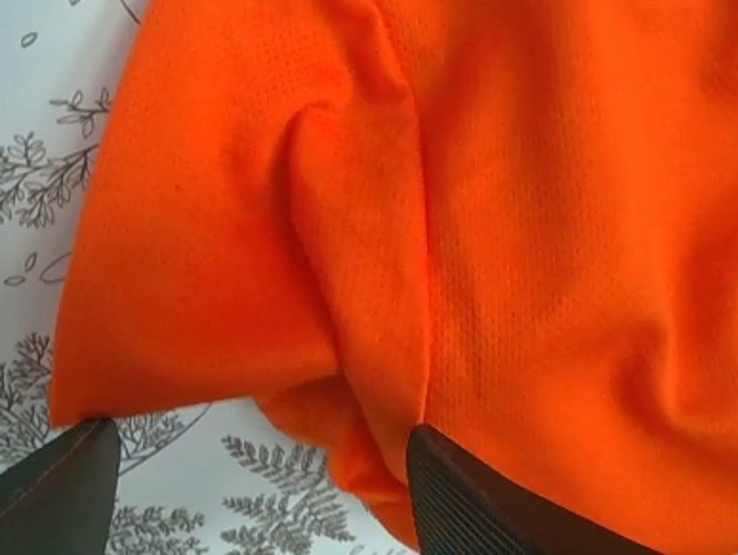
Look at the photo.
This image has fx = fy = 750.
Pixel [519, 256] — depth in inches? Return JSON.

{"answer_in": 5.7}

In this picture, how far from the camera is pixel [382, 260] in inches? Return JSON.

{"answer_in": 5.6}

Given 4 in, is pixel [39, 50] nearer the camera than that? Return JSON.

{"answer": false}

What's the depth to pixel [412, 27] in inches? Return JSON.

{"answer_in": 5.8}

